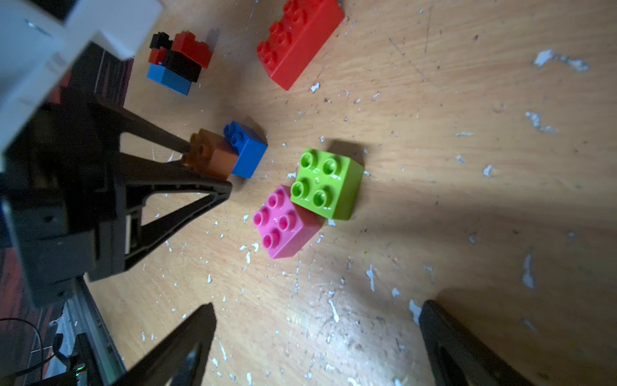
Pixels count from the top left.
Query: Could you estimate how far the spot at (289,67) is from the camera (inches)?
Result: 6.3 inches
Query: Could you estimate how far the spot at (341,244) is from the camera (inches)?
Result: 4.9 inches
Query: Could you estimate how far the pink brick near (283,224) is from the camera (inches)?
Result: 5.0 inches
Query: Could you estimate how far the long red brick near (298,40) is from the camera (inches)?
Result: 5.9 inches
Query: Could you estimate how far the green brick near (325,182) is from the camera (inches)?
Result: 4.5 inches
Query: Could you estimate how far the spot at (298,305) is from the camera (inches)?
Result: 5.4 inches
